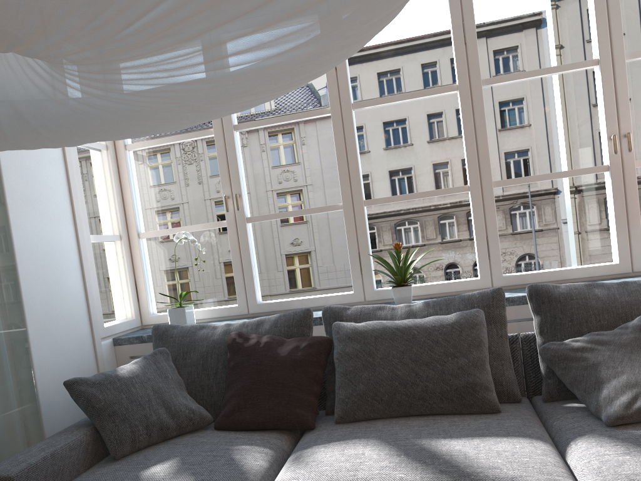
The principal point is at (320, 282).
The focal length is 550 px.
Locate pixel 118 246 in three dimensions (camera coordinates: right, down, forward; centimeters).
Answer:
(-751, -133, 2059)

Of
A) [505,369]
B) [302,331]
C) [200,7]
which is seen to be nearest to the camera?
[200,7]

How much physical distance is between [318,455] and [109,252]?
37409mm

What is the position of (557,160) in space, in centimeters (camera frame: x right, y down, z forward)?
(2179, -1123, 5091)

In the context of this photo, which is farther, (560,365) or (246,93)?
(560,365)

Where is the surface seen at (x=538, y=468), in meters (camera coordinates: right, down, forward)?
(0.65, 0.56, 1.65)

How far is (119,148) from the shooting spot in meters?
3.31

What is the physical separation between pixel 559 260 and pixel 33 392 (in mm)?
54354

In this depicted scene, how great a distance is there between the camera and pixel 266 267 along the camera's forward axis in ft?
202

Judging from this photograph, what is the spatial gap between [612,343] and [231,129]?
223cm

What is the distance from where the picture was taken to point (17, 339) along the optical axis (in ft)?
7.83

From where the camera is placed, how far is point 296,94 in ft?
192

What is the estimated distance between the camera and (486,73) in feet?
173

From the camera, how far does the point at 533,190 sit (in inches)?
2057

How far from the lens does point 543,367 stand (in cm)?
228

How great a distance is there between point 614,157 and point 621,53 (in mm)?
506

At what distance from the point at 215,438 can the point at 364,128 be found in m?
58.7

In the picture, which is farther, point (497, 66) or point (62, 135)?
point (497, 66)

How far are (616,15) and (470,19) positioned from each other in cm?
70

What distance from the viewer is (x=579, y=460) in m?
1.70

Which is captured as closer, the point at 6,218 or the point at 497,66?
the point at 6,218

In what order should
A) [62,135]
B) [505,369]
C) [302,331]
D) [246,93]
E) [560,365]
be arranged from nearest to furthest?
[246,93]
[62,135]
[560,365]
[505,369]
[302,331]

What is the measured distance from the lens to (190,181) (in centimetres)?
6250
